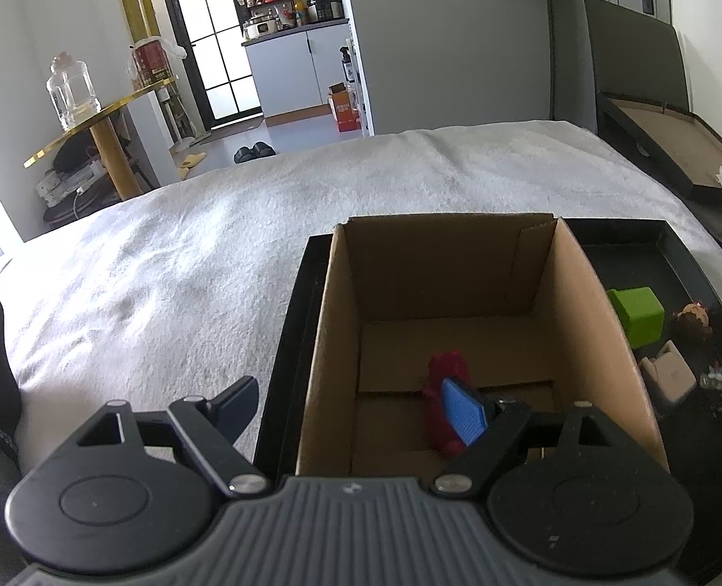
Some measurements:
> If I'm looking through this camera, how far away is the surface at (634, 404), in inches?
Close to 4.2 in.
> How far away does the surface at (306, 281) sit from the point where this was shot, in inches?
Roughly 11.1 in.
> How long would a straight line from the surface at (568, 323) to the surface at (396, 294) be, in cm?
roughly 11.5 cm
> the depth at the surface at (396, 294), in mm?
Its depth is about 237 mm.
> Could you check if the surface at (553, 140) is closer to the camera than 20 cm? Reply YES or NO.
NO
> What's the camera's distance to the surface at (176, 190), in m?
0.594 m or so.
